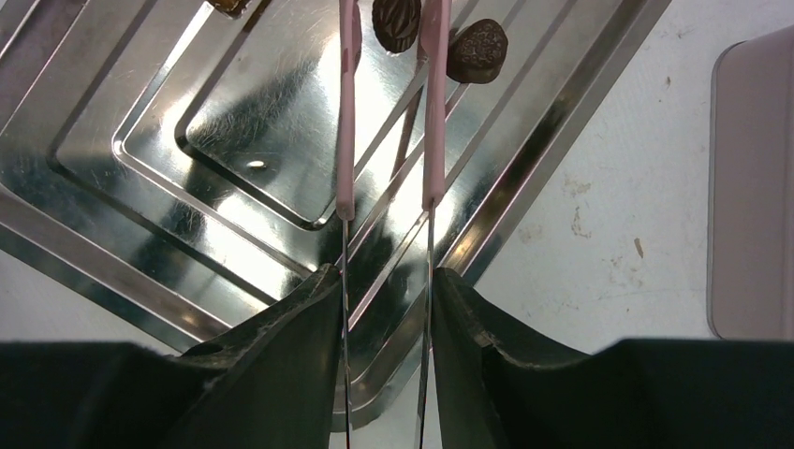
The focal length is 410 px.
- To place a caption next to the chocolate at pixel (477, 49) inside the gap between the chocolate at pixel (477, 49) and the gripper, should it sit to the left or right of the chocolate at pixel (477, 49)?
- Left.
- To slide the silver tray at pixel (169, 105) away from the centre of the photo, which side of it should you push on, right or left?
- Right.
